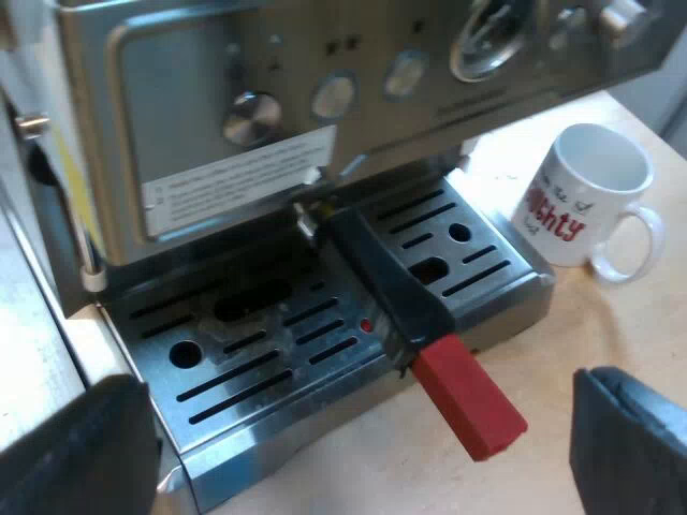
closer to camera: the pale label at 236,182 or the mug at 585,193?
=> The pale label.
Determine the distance from the mug at 585,193 to the point at 130,218. Use mm.
=> About 384 mm, straight-line.
Estimate how far the slotted tray at 321,428 lies from the holder at 386,280 in the physical scene. Use mm.
=> Just about 172 mm.
Report the depth value at the point at 130,218. Use mm.
=> The camera is 200 mm from the point at 130,218.
Let me know the depth of the gauge at 487,42. Use mm.
=> That's 242 mm.
Can you measure the gauge at 487,42 to the pale label at 236,182 in mm?
=> About 107 mm, straight-line.
Give me the direct distance from the round knob at 252,115 to the machine at 321,107. Use mm.
=> They're about 26 mm apart.
